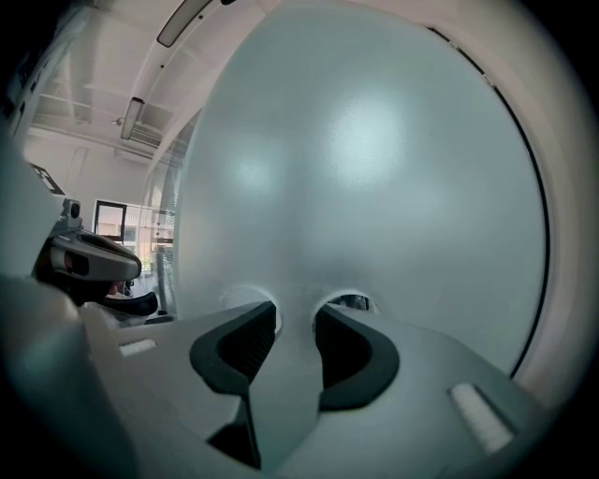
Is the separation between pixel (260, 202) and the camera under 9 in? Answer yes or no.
Yes.
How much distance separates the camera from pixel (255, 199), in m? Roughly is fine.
Approximately 0.12 m.
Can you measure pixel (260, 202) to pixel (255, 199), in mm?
Approximately 6 mm.
